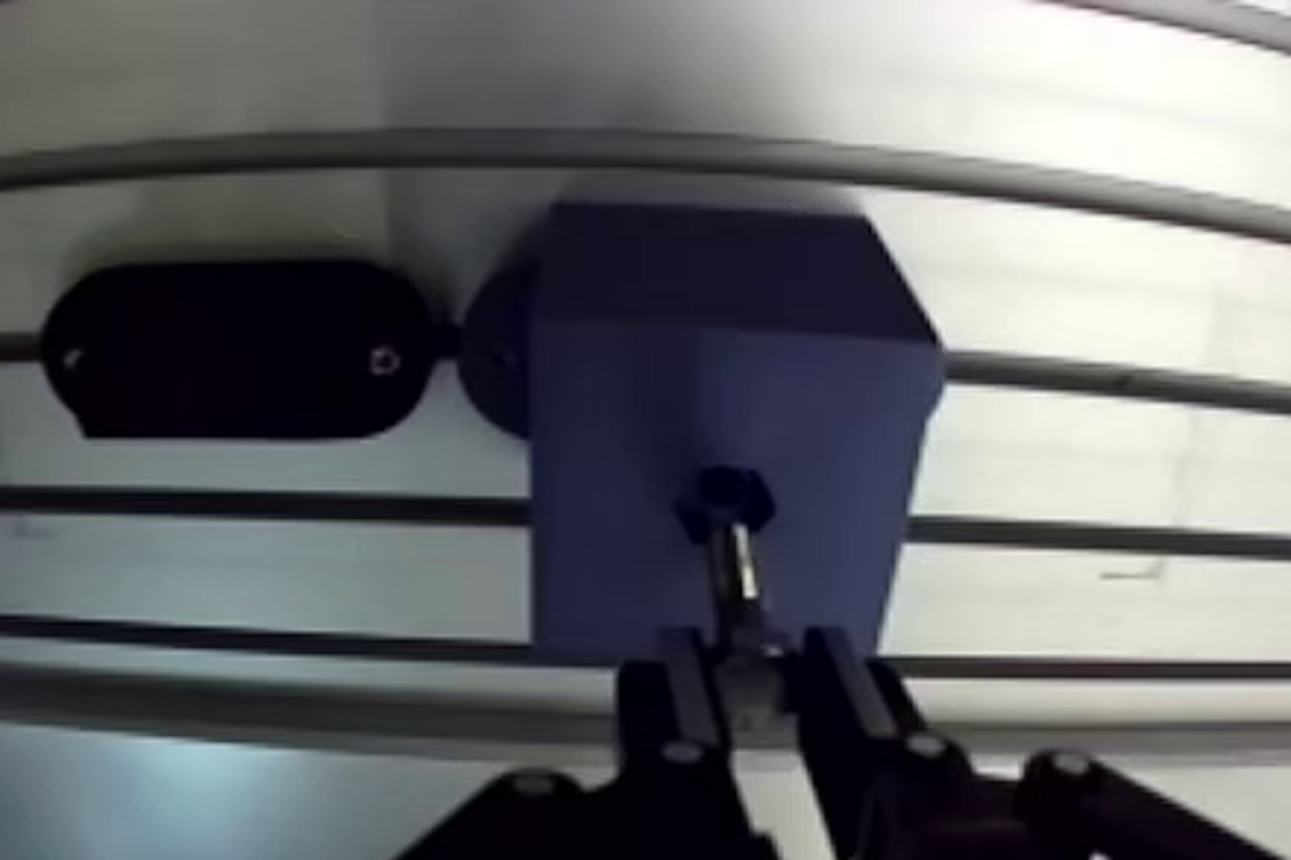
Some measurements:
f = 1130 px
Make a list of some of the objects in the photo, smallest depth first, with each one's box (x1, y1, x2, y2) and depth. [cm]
blue box: [528, 203, 945, 663]; 19.7 cm
black oval plate: [41, 261, 452, 440]; 26.3 cm

